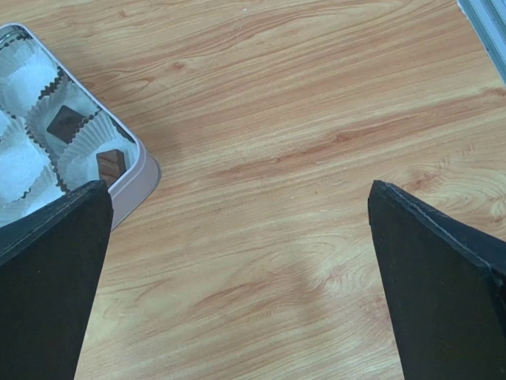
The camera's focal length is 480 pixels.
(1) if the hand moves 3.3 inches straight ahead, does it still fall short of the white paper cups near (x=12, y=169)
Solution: Yes.
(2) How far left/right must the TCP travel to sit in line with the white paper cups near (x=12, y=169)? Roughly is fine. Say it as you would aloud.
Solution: Left by seven inches.
